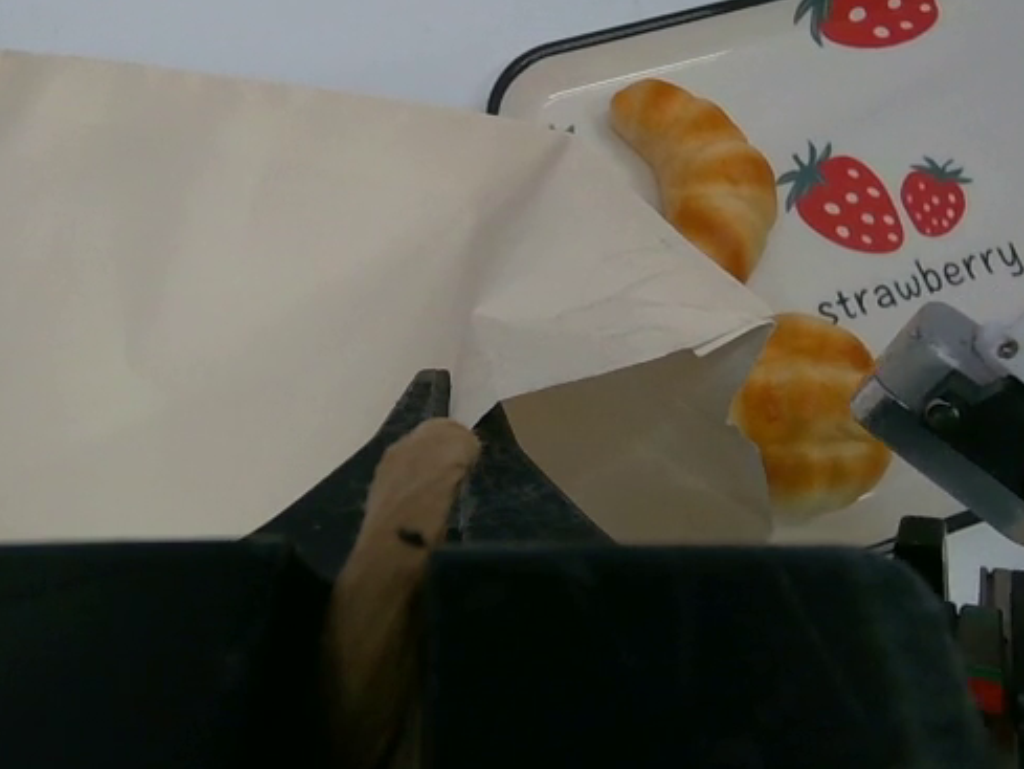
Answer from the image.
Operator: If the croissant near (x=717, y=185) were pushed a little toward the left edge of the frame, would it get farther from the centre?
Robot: No.
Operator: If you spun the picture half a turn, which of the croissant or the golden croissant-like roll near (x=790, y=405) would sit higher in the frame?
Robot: The golden croissant-like roll.
